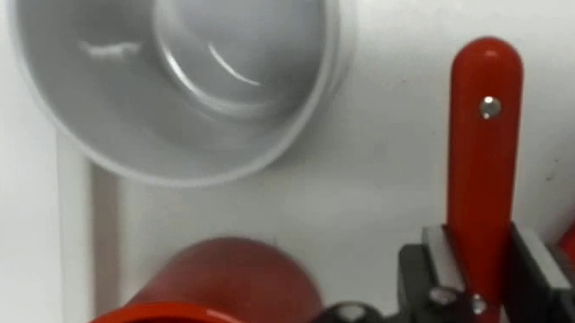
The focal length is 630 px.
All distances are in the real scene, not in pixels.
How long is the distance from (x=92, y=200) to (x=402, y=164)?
4.92 inches

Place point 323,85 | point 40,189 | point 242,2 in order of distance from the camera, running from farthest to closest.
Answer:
1. point 40,189
2. point 242,2
3. point 323,85

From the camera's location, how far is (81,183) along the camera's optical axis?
25.8 cm

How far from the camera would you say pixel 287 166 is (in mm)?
260

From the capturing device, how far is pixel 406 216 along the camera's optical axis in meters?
0.256

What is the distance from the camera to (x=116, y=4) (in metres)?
0.231

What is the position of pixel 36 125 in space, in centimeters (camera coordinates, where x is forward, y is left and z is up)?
(27.8, 10.4, 1.5)

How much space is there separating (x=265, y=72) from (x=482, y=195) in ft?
0.405

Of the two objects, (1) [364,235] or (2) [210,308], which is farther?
(1) [364,235]

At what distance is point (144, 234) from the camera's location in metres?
0.278

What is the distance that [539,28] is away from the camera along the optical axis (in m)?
0.233

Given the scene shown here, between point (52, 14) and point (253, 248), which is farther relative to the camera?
point (253, 248)

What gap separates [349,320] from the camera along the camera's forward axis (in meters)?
0.115

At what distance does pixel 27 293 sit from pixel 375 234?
158 mm

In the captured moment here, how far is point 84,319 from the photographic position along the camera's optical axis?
0.877ft

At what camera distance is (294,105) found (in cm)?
25.2

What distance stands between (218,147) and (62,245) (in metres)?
0.098

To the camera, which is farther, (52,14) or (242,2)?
(242,2)

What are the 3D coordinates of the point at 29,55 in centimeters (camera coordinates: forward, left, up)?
(17.1, 6.5, 2.7)

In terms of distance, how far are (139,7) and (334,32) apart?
116mm

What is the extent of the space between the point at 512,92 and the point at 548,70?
0.106m

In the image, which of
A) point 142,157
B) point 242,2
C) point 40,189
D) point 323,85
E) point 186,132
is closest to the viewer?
point 323,85

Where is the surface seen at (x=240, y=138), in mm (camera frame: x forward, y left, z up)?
(228, 16, 8)
